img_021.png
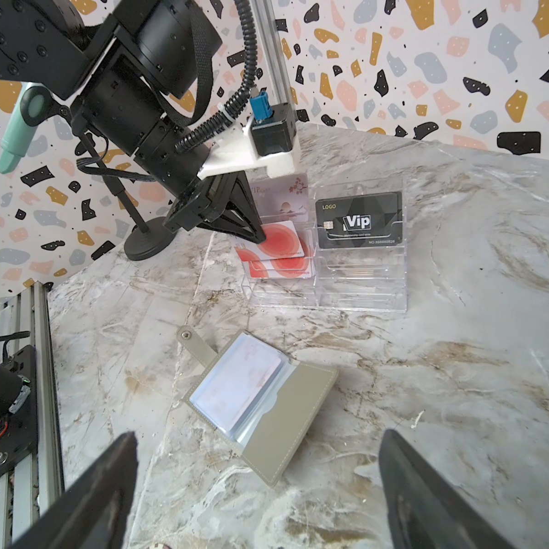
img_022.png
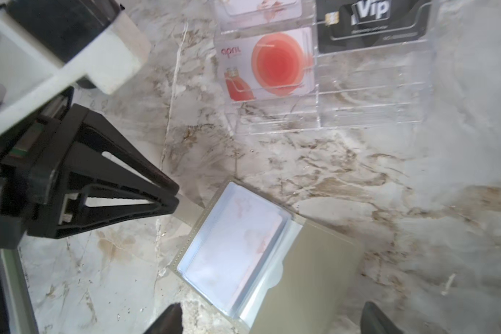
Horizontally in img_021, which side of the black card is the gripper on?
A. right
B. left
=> B.
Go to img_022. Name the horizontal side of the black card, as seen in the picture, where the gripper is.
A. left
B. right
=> A.
